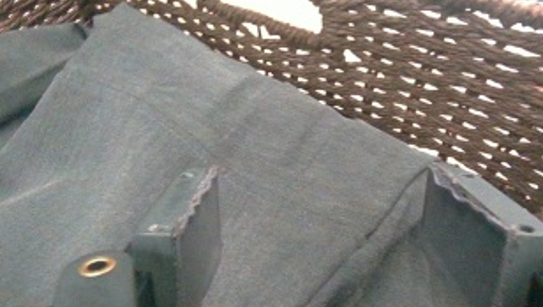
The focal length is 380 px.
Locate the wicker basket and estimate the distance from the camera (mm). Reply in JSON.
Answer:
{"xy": [482, 55], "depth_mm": 174}

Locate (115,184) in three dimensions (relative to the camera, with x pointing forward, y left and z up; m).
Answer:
(0.181, 0.072, -0.015)

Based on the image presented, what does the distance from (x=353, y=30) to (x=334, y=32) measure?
12mm

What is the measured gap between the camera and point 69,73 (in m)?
0.222

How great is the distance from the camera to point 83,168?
19.5cm

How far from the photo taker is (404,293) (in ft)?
0.553

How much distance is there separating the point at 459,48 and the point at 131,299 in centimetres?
17.7

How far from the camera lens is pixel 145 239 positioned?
0.071m

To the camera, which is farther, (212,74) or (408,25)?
(212,74)

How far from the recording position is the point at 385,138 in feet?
0.639

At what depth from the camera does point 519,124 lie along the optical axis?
0.610 ft

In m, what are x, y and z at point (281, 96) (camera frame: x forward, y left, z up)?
(0.219, -0.006, 0.032)

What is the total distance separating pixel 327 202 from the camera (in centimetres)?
17.0

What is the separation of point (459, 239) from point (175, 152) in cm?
13.8

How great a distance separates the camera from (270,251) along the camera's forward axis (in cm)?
15.3

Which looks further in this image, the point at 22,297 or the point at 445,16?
the point at 445,16

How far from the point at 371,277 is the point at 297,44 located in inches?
5.51

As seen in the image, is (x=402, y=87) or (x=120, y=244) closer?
(x=120, y=244)
